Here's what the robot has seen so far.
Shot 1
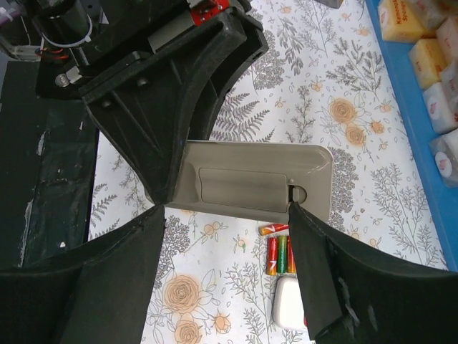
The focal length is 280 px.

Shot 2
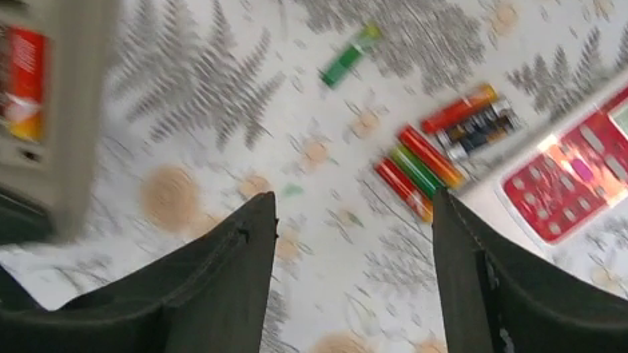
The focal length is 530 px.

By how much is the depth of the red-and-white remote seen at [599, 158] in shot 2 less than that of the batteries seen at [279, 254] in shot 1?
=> 6.7 cm
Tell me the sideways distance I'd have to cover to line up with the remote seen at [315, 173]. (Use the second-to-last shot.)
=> 4.8 cm right
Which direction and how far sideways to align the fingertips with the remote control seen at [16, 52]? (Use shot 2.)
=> 9.8 cm left
